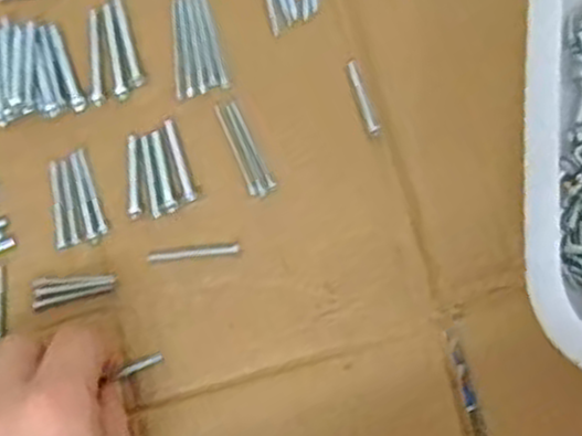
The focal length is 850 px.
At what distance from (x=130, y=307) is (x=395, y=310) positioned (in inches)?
4.75

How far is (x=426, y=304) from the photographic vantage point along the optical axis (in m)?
0.390

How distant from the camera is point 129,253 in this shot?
39.1 centimetres

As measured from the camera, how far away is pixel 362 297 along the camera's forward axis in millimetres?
394

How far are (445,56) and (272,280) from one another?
13.4cm

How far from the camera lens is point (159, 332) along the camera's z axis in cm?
38.7

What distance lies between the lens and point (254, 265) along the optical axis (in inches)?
15.56

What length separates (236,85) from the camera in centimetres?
40.4

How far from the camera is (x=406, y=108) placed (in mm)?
402

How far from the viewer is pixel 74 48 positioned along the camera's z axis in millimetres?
406

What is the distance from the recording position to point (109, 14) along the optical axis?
1.343ft

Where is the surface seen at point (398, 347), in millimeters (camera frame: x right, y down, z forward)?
(48, 58, 384)

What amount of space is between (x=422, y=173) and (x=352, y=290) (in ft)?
0.209

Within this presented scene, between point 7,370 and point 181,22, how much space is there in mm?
182

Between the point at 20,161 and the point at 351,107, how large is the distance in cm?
15.7

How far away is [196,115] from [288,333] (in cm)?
11.1

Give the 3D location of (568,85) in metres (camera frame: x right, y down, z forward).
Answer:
(0.129, -0.062, 0.395)

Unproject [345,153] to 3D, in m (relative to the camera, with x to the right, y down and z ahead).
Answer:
(0.025, -0.030, 0.400)
